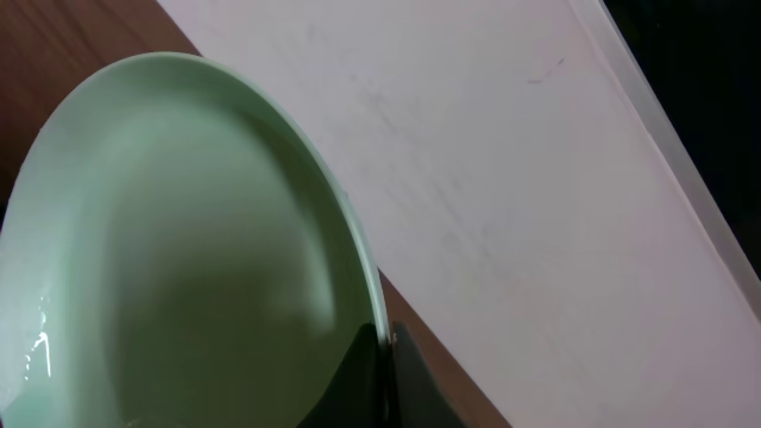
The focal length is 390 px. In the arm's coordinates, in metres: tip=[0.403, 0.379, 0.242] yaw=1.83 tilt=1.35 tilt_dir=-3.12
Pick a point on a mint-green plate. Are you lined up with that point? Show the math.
Mint-green plate: pixel (192, 295)
Spot straight below the gripper: (252, 409)
Gap right in the picture ~ -0.027 m
Gap up in the picture ~ 0.033 m
Picture right, in the arm's axes = (cos(yaw), sin(yaw)) = (cos(1.83), sin(1.83)) = (-0.256, 0.967)
Picture up, in the arm's axes = (-sin(yaw), cos(yaw)) = (-0.967, -0.256)
Move = gap right * picture right + gap up * picture up = -0.027 * (-0.256, 0.967) + 0.033 * (-0.967, -0.256) = (-0.025, -0.035) m
Goal = tip + move = (0.403, 0.379) + (-0.025, -0.035) = (0.378, 0.344) m
Length of the move = sqrt((-0.025)**2 + (-0.035)**2) = 0.043 m
Lined up (within 0.02 m)? 0.043 >= 0.02, so no
